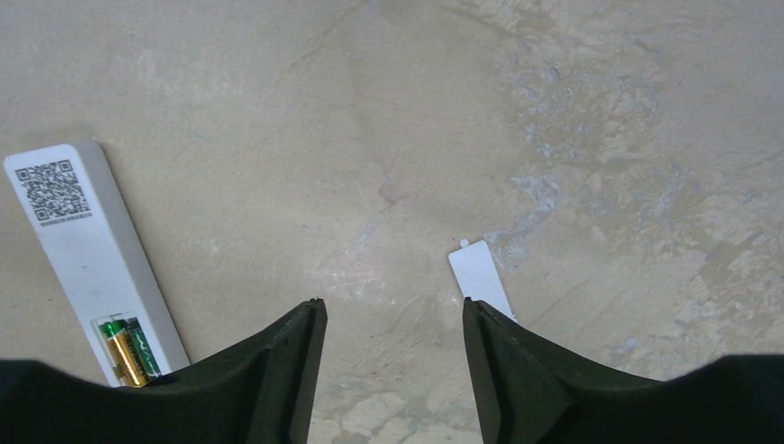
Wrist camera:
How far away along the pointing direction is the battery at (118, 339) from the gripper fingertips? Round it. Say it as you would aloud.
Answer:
Two centimetres.
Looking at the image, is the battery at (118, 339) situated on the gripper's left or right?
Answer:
Left.
